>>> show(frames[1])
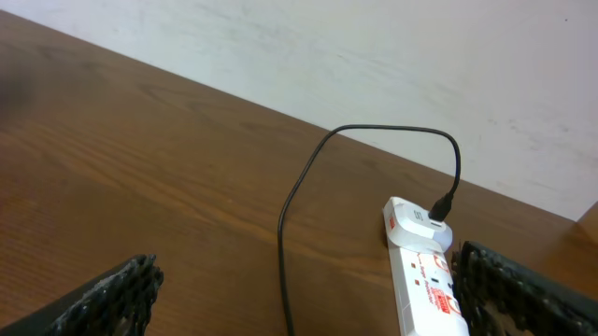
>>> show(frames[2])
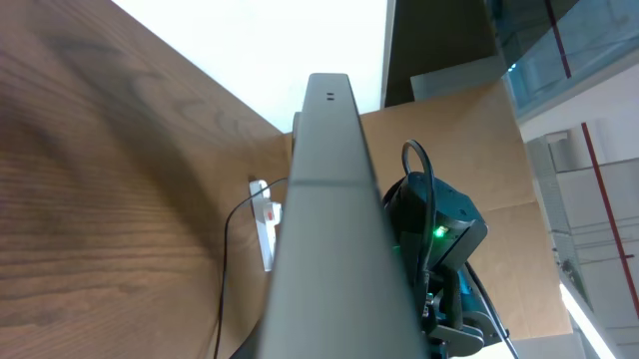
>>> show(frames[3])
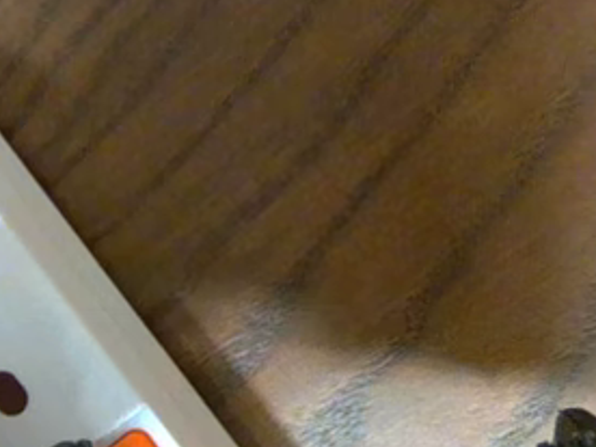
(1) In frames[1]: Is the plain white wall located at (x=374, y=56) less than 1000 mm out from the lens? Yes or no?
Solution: Yes
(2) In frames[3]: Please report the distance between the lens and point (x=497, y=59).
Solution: Somewhere near 110 mm.
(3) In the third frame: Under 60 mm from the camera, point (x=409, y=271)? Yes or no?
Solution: No
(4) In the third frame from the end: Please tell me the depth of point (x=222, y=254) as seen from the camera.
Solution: Roughly 287 mm from the viewpoint.
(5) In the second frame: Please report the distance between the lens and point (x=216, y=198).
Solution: About 564 mm from the camera.
